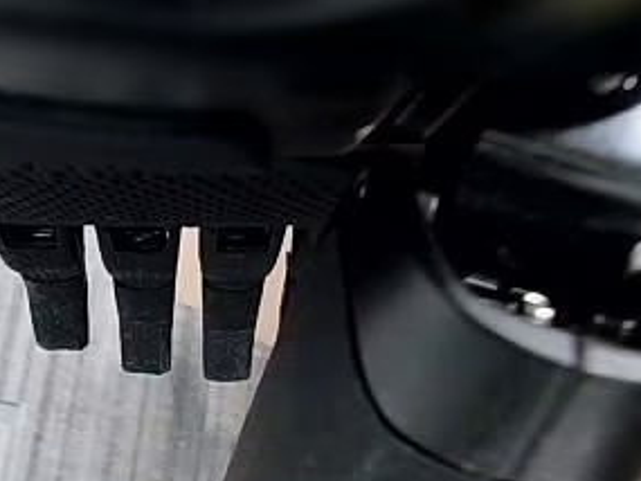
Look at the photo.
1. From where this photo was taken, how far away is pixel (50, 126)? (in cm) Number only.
5.6
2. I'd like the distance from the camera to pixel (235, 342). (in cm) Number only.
16.8
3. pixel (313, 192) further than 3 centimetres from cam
Yes
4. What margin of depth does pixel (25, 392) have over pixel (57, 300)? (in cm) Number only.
45.4
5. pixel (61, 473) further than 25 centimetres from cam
Yes
